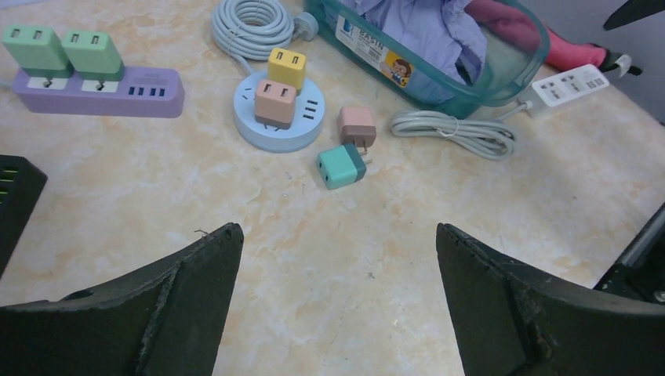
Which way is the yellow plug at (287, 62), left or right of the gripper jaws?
left

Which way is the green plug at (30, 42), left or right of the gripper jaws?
left

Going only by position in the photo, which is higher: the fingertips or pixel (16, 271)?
the fingertips

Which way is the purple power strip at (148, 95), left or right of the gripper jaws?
left

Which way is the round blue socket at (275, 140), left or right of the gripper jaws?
left

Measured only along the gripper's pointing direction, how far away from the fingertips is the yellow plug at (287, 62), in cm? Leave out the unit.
26.7

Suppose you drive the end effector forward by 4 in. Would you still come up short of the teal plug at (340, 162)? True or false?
true

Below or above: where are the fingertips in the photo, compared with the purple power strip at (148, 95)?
below

